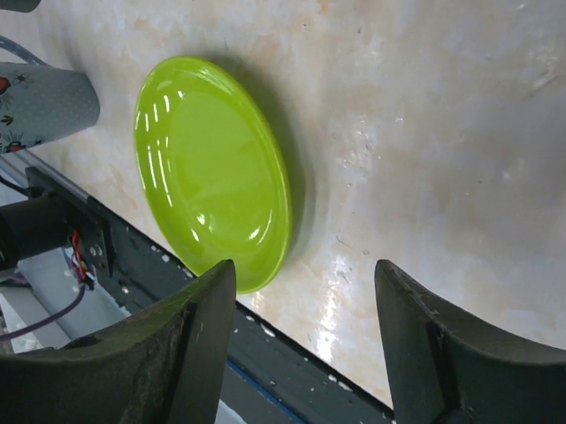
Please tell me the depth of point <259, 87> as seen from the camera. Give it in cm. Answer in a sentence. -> The camera is 21.2cm from point <259, 87>.
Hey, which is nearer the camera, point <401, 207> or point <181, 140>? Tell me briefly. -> Point <401, 207>, it seems.
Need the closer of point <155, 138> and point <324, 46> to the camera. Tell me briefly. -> Looks like point <324, 46>.
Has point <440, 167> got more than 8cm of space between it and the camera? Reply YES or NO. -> YES
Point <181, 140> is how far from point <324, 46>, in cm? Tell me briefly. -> Around 12.9cm.
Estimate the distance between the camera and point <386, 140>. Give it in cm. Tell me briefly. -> 16.9cm.
